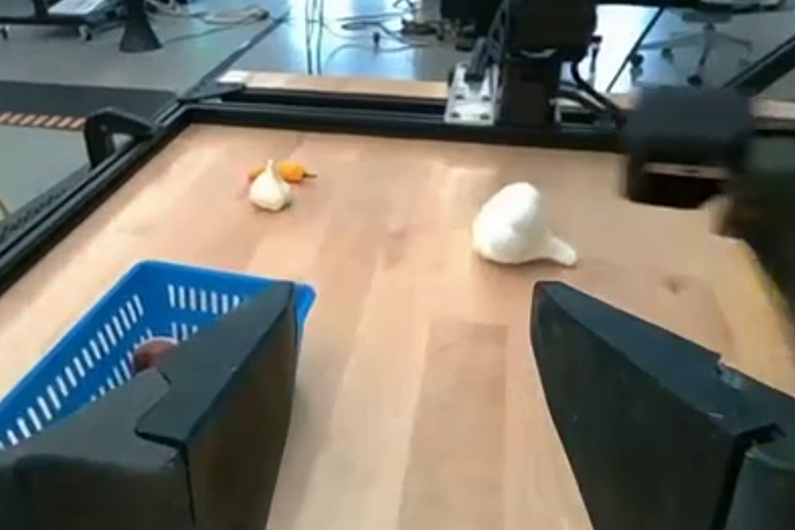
the blue basket at 170,300 approach depth from the gripper tips (centimeters): 25.3
end effector tip to the garlic bulb at 516,239 distance (centimeters): 36.4
hand lateral shift for the blue basket at 170,300 (centimeters; use signs: + is right): -12.3
